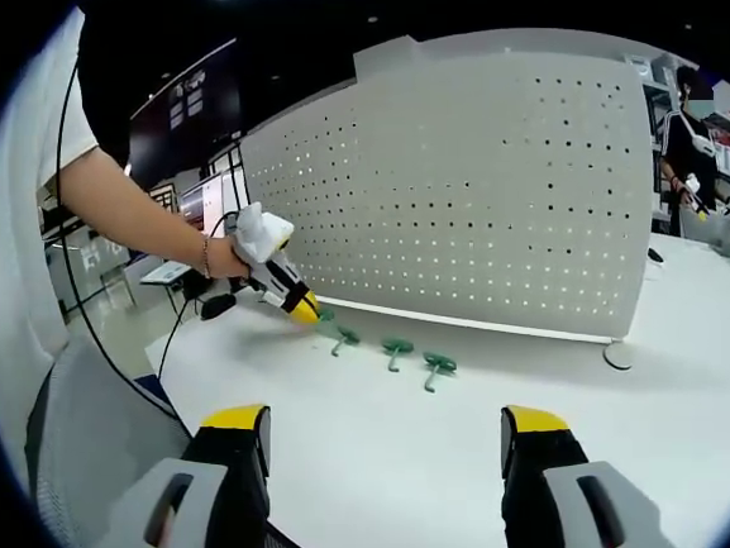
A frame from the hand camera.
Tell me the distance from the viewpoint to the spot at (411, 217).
14.3 inches
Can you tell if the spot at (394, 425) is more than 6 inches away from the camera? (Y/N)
Y
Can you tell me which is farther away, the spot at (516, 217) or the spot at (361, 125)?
The spot at (361, 125)
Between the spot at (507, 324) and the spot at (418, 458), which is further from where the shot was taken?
The spot at (507, 324)
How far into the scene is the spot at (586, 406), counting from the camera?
7.1 inches
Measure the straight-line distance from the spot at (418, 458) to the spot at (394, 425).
1.9 inches
